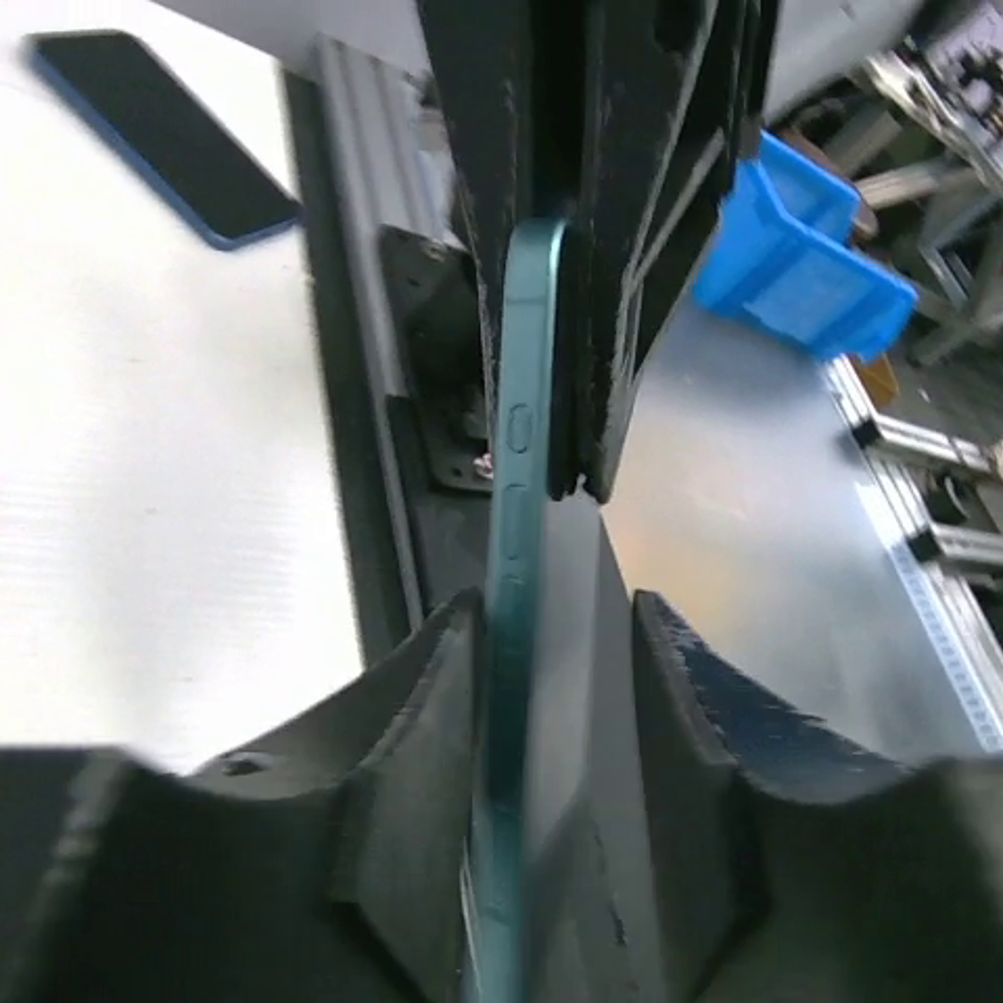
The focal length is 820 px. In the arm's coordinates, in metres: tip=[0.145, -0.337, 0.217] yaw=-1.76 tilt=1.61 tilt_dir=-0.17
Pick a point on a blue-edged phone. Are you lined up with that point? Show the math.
Blue-edged phone: at (521, 450)
Going straight down, the gripper lands at: (555, 608)
Gap right in the picture: about -0.023 m
Gap up in the picture: about 0.009 m
Picture right, in the arm's axes = (cos(yaw), sin(yaw)) = (cos(-1.76), sin(-1.76)) = (-0.188, -0.982)
Picture up, in the arm's axes = (-sin(yaw), cos(yaw)) = (0.982, -0.188)
Move = gap right * picture right + gap up * picture up = -0.023 * (-0.188, -0.982) + 0.009 * (0.982, -0.188) = (0.013, 0.021) m
Goal = tip + move = (0.145, -0.337) + (0.013, 0.021) = (0.158, -0.316) m
Distance to move = sqrt(0.013^2 + 0.021^2) = 0.025 m
Lined up (within 0.02 m)? 0.025 >= 0.02, so no
